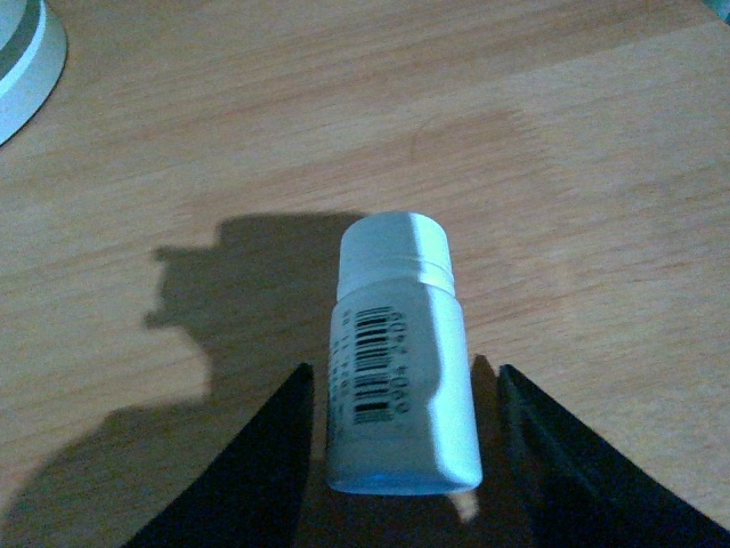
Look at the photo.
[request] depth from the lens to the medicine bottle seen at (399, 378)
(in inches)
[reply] 3.3 in
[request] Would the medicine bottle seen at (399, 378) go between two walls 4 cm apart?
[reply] Yes
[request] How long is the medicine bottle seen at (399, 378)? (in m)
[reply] 0.058 m
